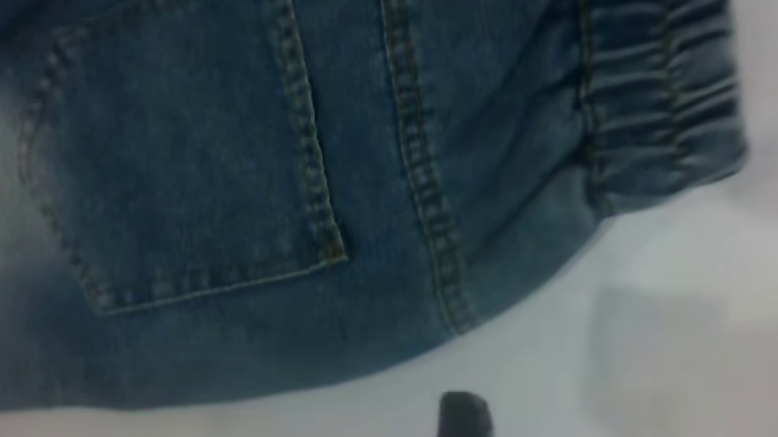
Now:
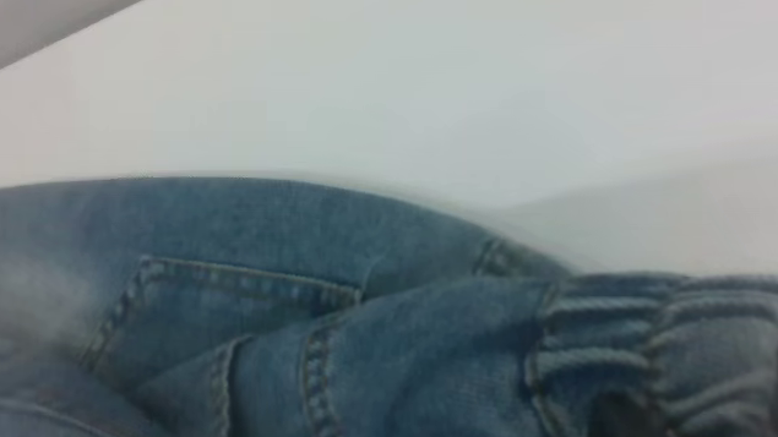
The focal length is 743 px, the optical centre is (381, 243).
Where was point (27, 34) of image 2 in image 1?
out of view
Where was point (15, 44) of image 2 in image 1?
out of view
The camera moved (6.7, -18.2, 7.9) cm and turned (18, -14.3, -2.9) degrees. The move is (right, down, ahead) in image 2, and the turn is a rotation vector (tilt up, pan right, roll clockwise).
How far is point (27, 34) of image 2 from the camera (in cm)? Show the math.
Same point in image 1: out of view, so can't triangulate
Depth by eye ≈ 47.4 cm
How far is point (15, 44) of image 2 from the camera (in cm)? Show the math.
Same point in image 1: out of view, so can't triangulate
Depth by eye ≈ 48.3 cm
